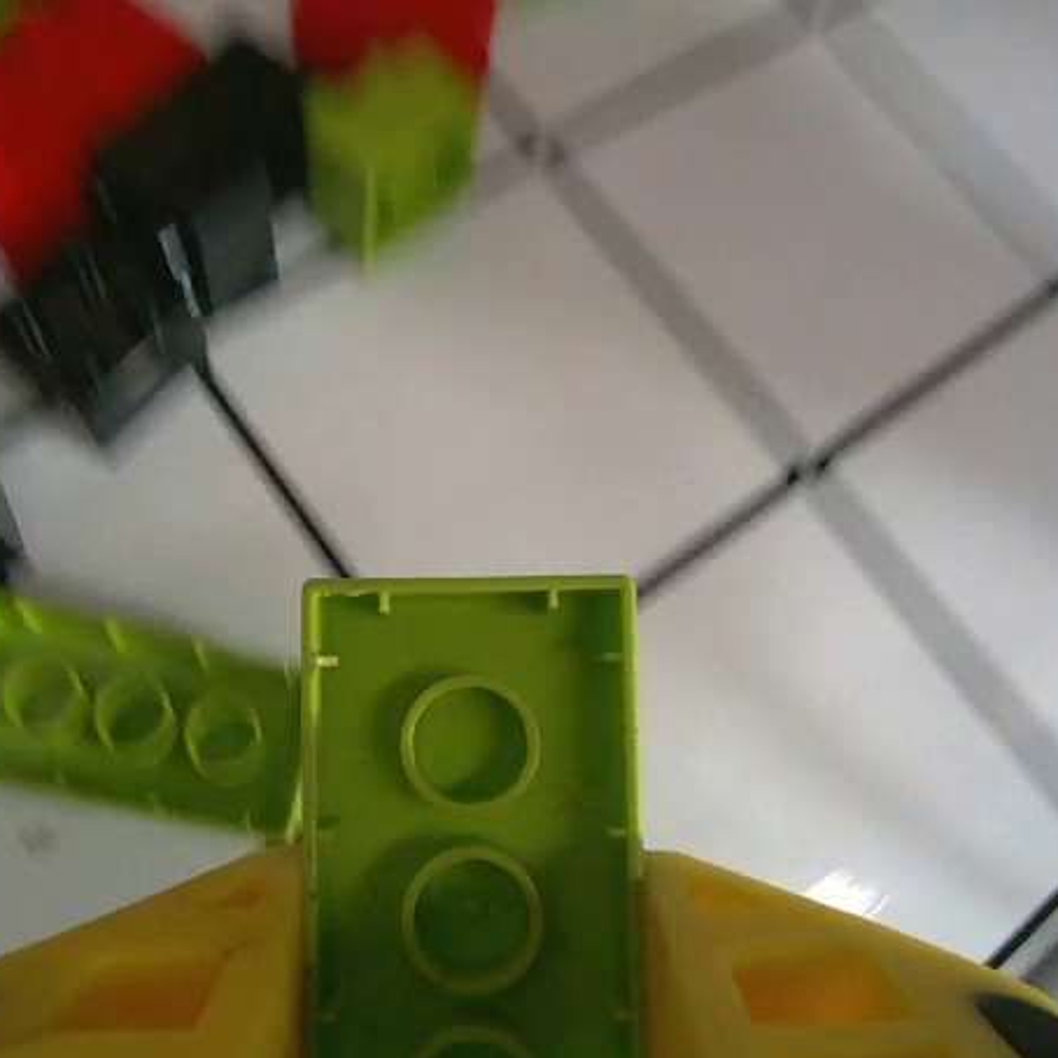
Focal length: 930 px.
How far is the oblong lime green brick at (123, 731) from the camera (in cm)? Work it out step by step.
Physical span ≈ 3.0 cm
Opposite edges: (107, 797), (149, 628)
Span in pixels = √((149 − 107)² + (797 − 628)²) = 174 px
Distance = focal length × physical span / span in pixels = 930 × 3.0 / 174 = 16.0 cm
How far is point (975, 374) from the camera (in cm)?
22.0
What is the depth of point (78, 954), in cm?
7.1
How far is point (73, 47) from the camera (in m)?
0.191
